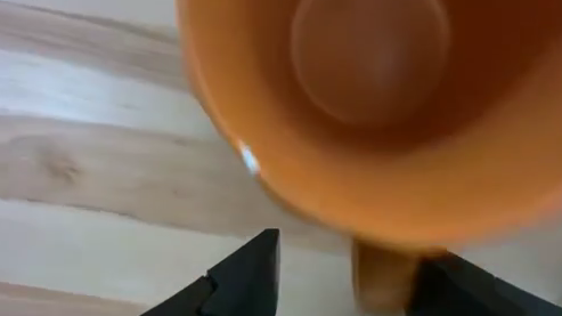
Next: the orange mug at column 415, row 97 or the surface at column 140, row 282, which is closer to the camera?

The orange mug at column 415, row 97 is closer.

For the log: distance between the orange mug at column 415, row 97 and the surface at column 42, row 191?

Around 174 mm.

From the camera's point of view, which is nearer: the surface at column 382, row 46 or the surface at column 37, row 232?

That would be the surface at column 382, row 46.

